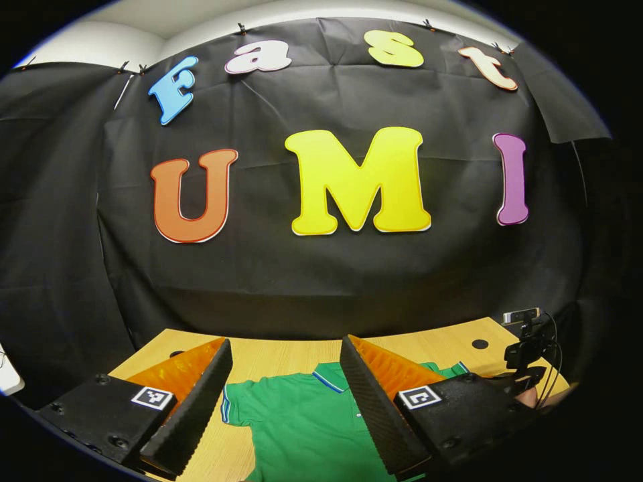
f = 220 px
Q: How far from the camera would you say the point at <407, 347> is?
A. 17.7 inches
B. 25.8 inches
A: A. 17.7 inches
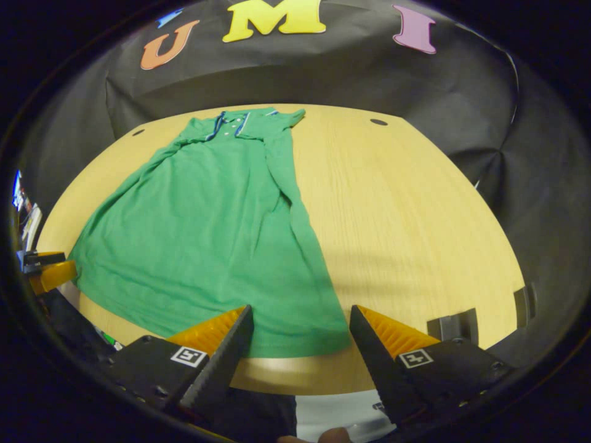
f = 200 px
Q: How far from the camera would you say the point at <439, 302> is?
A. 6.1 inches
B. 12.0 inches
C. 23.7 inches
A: A. 6.1 inches
